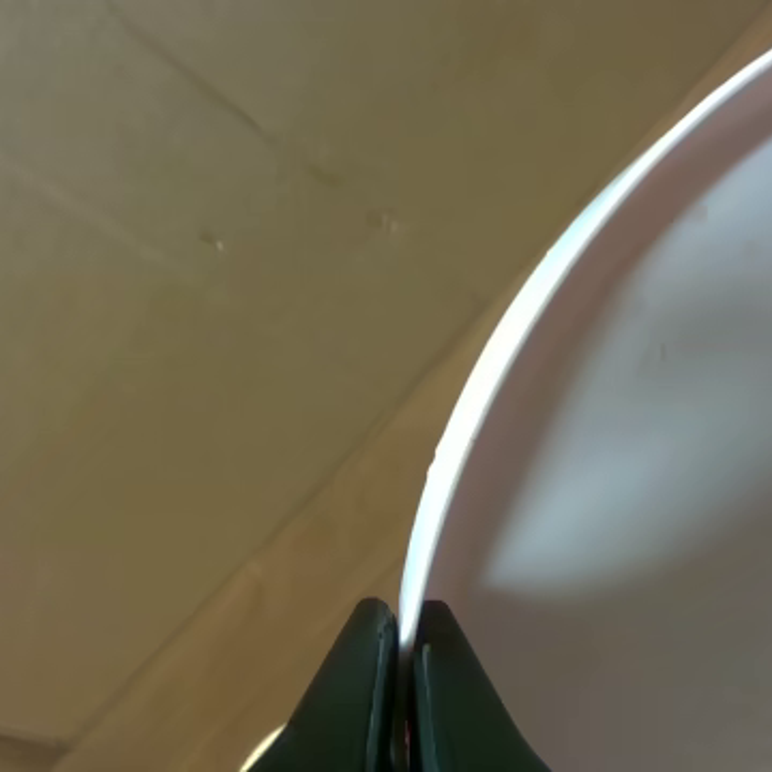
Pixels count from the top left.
Is the fingertip distance to the white plate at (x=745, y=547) shorter than 9.4 cm?
Yes
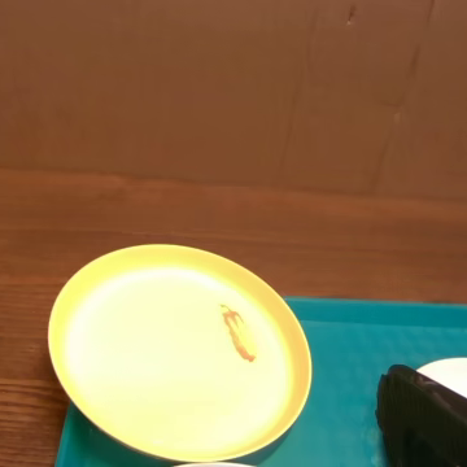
Is the fingertip distance to the blue plate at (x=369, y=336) shorter than 10 cm?
No
